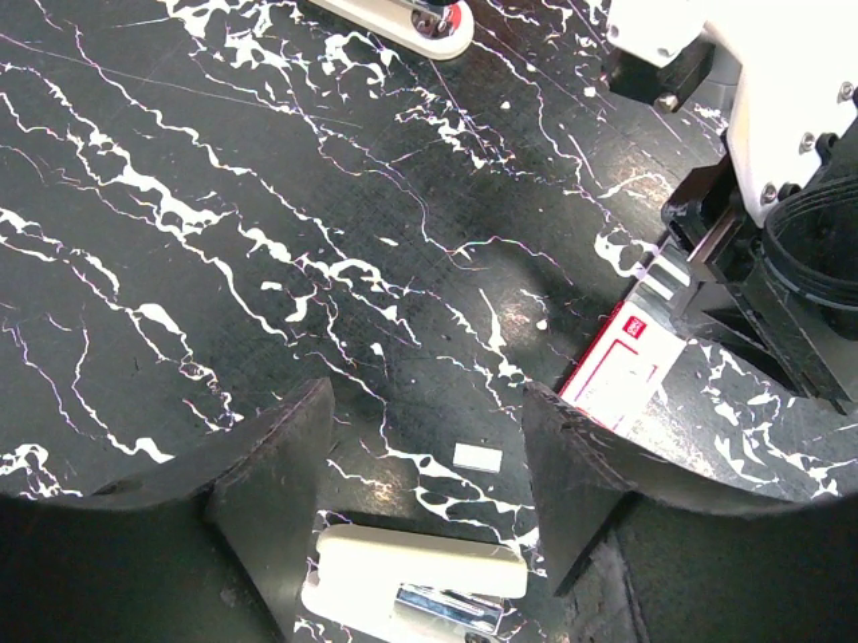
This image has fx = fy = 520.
- axial distance tip to the tiny white scrap at x=469, y=456 (m): 0.047
- side offset the tiny white scrap at x=469, y=456 (m; use signs: + is right): +0.022
